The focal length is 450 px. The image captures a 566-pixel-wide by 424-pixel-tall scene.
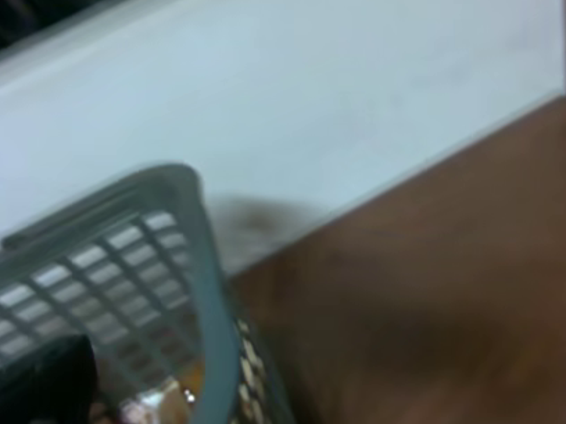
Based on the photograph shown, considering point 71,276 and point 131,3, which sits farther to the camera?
point 131,3

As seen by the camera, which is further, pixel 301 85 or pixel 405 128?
pixel 405 128

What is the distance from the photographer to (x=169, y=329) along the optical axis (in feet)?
1.549

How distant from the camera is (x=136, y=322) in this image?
46.1 cm

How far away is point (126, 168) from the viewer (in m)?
0.572

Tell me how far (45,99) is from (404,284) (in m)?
0.459

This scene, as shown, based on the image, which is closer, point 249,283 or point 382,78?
point 382,78

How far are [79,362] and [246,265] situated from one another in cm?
60.4

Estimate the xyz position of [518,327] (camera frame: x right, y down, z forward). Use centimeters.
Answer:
(24.5, 12.1, 44.2)

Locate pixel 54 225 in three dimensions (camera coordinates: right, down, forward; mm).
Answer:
(-191, 11, 404)

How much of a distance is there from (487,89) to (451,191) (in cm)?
16.8

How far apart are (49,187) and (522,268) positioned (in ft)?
1.842

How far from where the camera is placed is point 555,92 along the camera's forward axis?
674 millimetres

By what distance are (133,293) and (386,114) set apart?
40.0 cm

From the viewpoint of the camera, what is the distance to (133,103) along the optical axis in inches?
21.06

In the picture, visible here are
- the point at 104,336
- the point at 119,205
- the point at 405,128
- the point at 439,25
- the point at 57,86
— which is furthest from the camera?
the point at 405,128

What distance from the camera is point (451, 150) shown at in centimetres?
68.3

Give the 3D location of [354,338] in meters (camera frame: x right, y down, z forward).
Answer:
(0.085, 0.149, 0.523)

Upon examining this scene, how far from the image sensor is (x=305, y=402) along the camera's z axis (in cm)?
49.1

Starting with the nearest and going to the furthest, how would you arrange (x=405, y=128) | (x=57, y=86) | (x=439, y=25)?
(x=57, y=86) < (x=439, y=25) < (x=405, y=128)

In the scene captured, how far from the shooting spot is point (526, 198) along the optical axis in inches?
22.06

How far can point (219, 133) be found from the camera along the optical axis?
58.0 centimetres

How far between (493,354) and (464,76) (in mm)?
390
